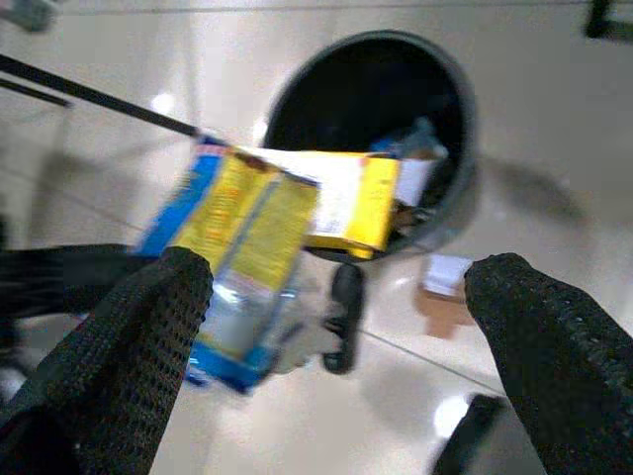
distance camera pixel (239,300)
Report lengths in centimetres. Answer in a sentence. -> From where the picture was taken, pixel (239,300) is about 23.9 centimetres away.
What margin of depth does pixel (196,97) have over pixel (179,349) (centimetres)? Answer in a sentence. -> The additional distance from the camera to pixel (196,97), beyond pixel (179,349), is 76.6 centimetres.
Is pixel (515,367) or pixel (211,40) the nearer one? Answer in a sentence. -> Between pixel (515,367) and pixel (211,40), the one more in the foreground is pixel (515,367).
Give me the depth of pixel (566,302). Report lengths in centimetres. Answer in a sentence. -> From the viewpoint of this photo, pixel (566,302) is 7.1 centimetres away.
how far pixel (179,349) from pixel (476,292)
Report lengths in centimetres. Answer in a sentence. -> The Euclidean distance from pixel (179,349) to pixel (476,292) measures 7.1 centimetres.
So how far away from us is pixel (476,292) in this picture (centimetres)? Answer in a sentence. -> Judging by eye, pixel (476,292) is 9.9 centimetres from the camera.
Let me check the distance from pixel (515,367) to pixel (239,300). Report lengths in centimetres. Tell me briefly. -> Straight-line distance, pixel (515,367) to pixel (239,300): 18.0 centimetres.
